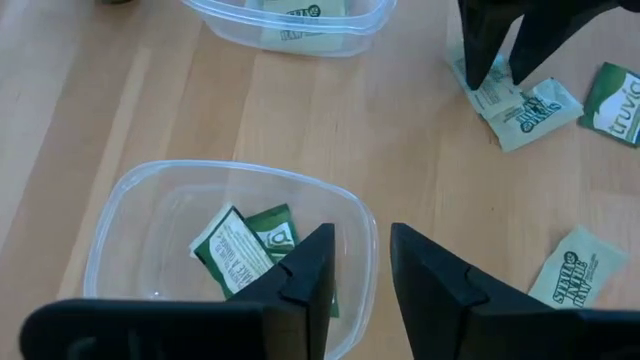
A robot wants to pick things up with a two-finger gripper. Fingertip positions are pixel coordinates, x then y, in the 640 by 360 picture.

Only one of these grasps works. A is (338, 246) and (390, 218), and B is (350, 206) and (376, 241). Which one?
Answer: A

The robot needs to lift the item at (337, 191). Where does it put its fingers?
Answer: [[342, 234], [385, 215]]

